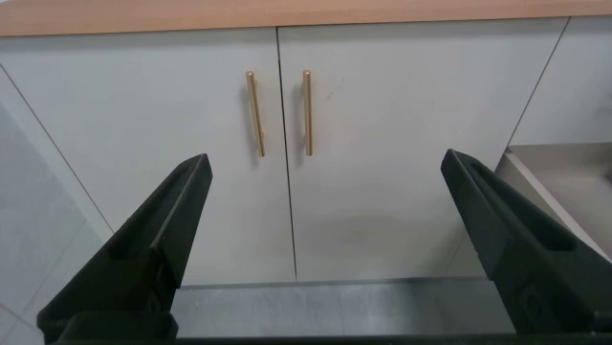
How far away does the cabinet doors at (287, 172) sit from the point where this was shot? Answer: 57.6 cm.
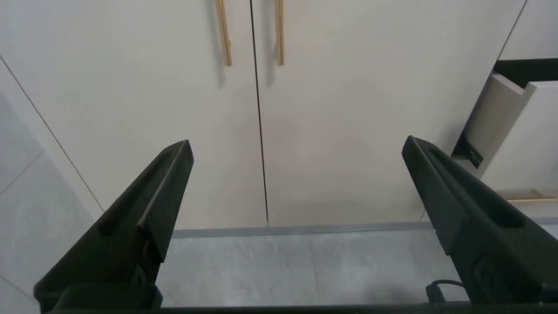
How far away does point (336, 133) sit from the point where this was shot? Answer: 55.3 cm.
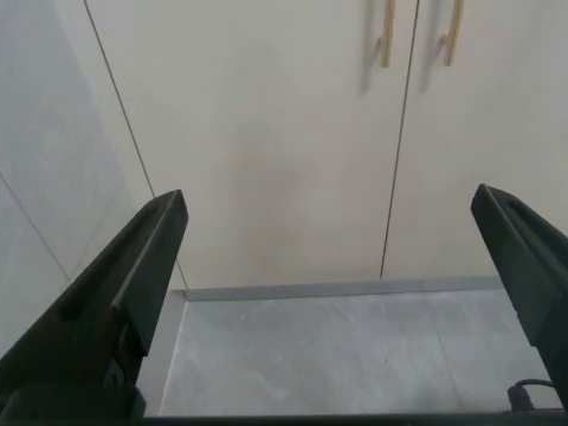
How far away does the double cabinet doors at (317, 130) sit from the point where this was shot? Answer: 56.3 cm.
